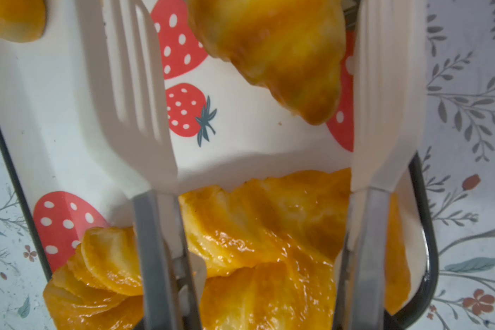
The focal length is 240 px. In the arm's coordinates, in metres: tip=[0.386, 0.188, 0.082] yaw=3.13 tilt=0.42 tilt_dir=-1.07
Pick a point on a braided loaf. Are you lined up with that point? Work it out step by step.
Braided loaf: at (243, 265)
Going straight down, the gripper lands at: (278, 257)
Gap right in the image ≈ -0.020 m
Gap up in the image ≈ -0.009 m
Image right, in the arm's axes = (cos(yaw), sin(yaw)) = (cos(3.13), sin(3.13)) = (-1.000, 0.012)
Image up, in the arm's axes = (-sin(yaw), cos(yaw)) = (-0.012, -1.000)
Move = gap right × image right + gap up × image up = -0.020 × (-1.000, 0.012) + (-0.009) × (-0.012, -1.000) = (0.020, 0.009) m
Goal = tip + move = (0.386, 0.188) + (0.020, 0.009) = (0.406, 0.197) m
Distance to move = √(0.020² + 0.009²) = 0.022 m
Lined up (within 0.02 m)? 0.022 ≥ 0.02, so no
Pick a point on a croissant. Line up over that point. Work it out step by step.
Croissant: at (269, 27)
Going straight down, the gripper lands at: (278, 257)
Gap right in the image ≈ -0.001 m
Gap up in the image ≈ 0.101 m
Image right, in the arm's axes = (cos(yaw), sin(yaw)) = (cos(3.13), sin(3.13)) = (-1.000, 0.012)
Image up, in the arm's axes = (-sin(yaw), cos(yaw)) = (-0.012, -1.000)
Move = gap right × image right + gap up × image up = -0.001 × (-1.000, 0.012) + 0.101 × (-0.012, -1.000) = (0.000, -0.101) m
Goal = tip + move = (0.386, 0.188) + (0.000, -0.101) = (0.386, 0.087) m
Distance to move = √(0.000² + (-0.101)²) = 0.101 m
Lined up before the move (within 0.02 m)? 0.101 ≥ 0.02, so no
